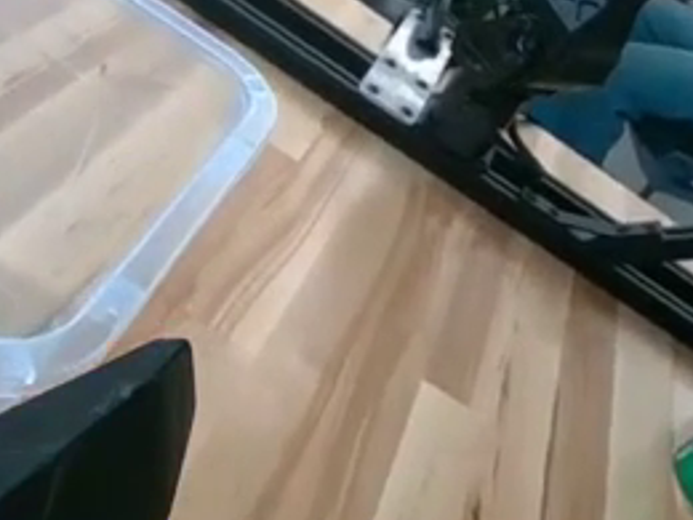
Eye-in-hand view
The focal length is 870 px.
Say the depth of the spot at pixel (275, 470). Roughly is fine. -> 41 centimeters
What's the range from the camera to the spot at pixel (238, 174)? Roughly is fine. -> 30 centimeters
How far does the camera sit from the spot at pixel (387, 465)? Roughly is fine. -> 44 centimeters
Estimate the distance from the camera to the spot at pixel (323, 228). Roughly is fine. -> 55 centimeters
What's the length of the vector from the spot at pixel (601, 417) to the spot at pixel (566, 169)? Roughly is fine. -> 28 centimeters
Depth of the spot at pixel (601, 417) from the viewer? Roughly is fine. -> 56 centimeters
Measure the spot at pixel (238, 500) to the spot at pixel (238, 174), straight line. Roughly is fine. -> 16 centimeters
